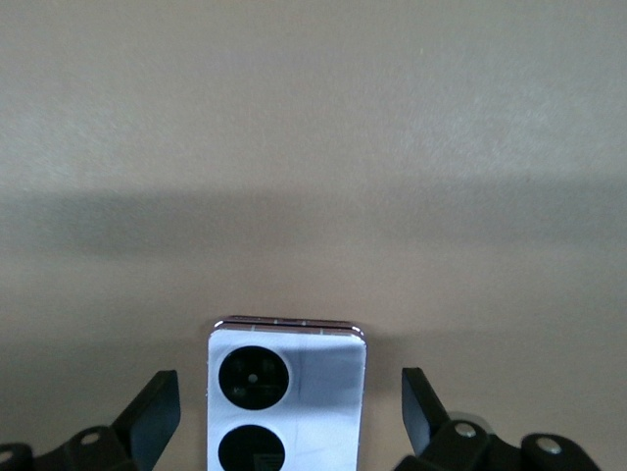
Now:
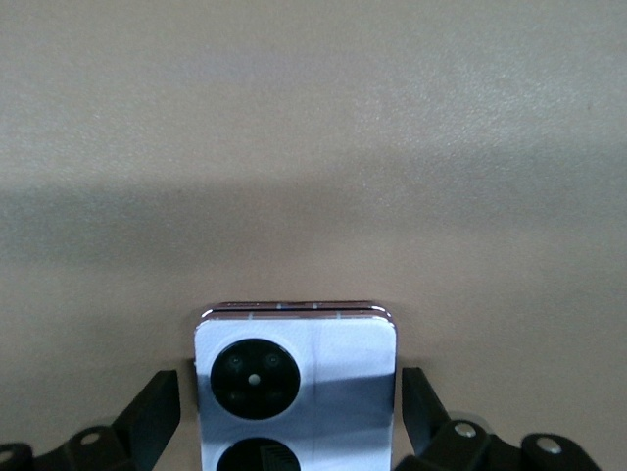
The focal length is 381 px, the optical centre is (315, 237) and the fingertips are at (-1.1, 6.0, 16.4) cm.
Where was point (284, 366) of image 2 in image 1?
[276, 369]
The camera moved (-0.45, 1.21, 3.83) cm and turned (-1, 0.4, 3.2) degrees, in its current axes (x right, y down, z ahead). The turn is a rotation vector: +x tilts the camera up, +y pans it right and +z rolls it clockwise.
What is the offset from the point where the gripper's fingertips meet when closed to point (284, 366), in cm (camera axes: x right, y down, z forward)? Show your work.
In image 1: (276, 369)
Lens distortion: small
Corrected for the turn = (276, 369) rotated by (1, -0.4, -3.2) degrees = (281, 364)
Disparity in x = 281 − 284 = -3 px, too small to triangulate
Depth ≈ 13.4 cm
Right of the camera = (x − centre x) × depth / focal length = (284 − 315) × 13.4 / 381 = -1.1 cm
Down from the camera = (y − centre y) × depth / focal length = (366 − 237) × 13.4 / 381 = 4.5 cm
Offset = (right, down, depth) − fingertips = (-1.1, 4.5, 13.4) − (-1.1, 6.0, 16.4) = (0.0, -1.5, -3.0) cm
Is that point where the fingertips would close? maybe
